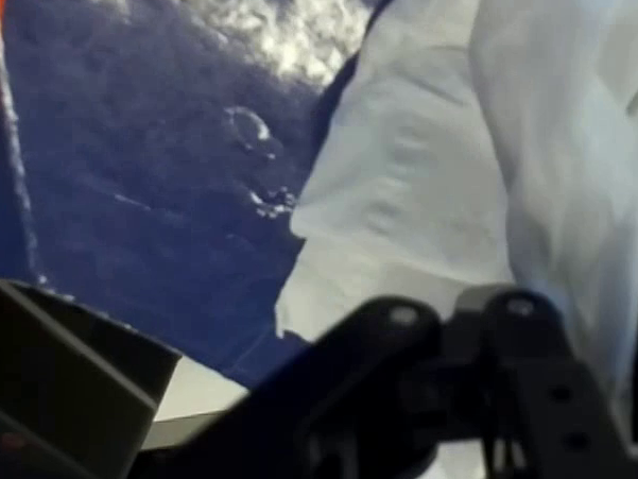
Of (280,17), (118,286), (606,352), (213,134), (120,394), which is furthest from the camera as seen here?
(120,394)

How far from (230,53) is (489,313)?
9.2cm

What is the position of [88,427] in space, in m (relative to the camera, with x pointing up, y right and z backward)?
(-0.068, -0.083, -0.303)

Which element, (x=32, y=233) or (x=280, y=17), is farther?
(x=32, y=233)

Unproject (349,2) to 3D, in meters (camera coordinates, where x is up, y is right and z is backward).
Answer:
(0.053, 0.007, -0.171)

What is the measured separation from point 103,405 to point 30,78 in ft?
0.536

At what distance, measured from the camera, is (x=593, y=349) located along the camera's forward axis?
129mm

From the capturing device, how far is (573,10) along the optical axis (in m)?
0.128

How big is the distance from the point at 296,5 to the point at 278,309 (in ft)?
0.335

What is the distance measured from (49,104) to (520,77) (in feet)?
0.357

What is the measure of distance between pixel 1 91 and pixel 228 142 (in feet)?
0.167

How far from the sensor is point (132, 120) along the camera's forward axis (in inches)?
7.52

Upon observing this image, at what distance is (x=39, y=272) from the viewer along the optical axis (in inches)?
8.77

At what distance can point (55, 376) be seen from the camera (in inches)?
11.64

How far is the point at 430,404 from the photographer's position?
0.402ft

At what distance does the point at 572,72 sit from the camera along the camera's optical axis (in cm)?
12.9

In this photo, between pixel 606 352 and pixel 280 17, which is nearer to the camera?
pixel 606 352

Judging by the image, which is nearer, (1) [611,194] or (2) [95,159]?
(1) [611,194]

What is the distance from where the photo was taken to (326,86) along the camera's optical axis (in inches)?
7.32

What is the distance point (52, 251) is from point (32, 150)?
3.5cm

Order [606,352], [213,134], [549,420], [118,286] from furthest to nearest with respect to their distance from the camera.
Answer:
[118,286]
[213,134]
[606,352]
[549,420]

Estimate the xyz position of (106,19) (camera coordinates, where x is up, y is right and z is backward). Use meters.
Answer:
(0.047, -0.045, -0.171)

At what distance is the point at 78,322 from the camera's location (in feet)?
1.005
